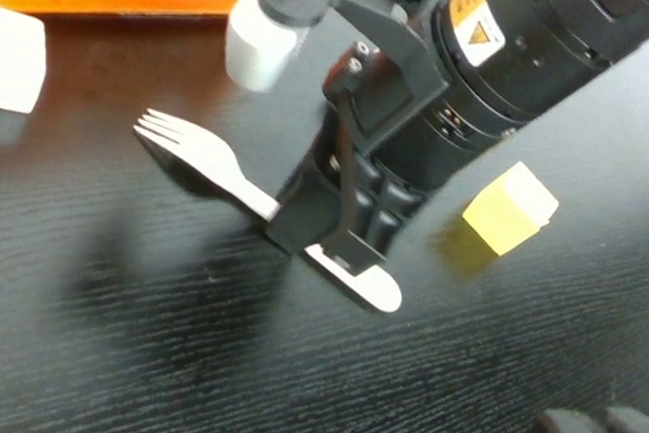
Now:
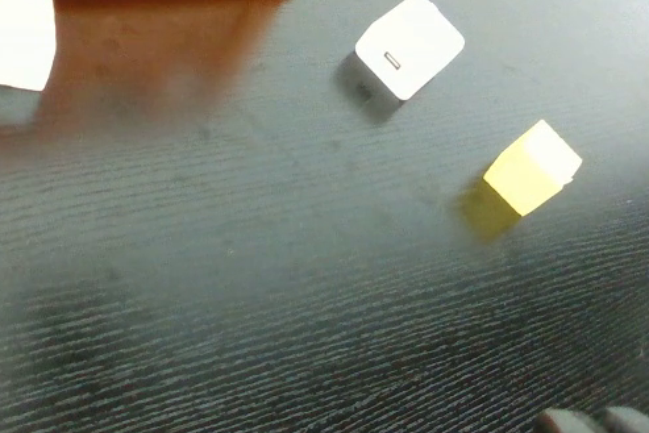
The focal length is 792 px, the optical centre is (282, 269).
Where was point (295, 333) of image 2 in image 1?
[273, 364]
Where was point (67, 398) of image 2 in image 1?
[42, 423]
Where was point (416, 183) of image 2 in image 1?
hidden
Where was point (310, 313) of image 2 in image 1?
[288, 345]
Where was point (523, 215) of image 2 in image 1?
[500, 254]
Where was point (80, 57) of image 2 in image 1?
[70, 81]
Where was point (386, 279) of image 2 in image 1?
[364, 313]
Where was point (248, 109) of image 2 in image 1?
[234, 140]
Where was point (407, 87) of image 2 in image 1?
hidden
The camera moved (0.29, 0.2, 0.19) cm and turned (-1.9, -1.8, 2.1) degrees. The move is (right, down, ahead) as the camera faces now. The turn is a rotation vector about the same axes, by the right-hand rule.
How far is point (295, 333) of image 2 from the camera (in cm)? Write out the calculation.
In image 1: (273, 364)
Lens distortion: small
Corrected for the turn = (273, 364) rotated by (1.9, 1.8, -2.1) degrees = (301, 337)
Shift in x = 301 - 295 = 6 px, too small to triangulate
Depth by eye ≈ 37.5 cm
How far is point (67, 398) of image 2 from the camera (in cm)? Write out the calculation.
In image 1: (42, 423)
Lens distortion: small
Corrected for the turn = (42, 423) rotated by (1.9, 1.8, -2.1) degrees = (75, 403)
Shift in x = 75 - 67 = 8 px, too small to triangulate
Depth by eye ≈ 31.1 cm
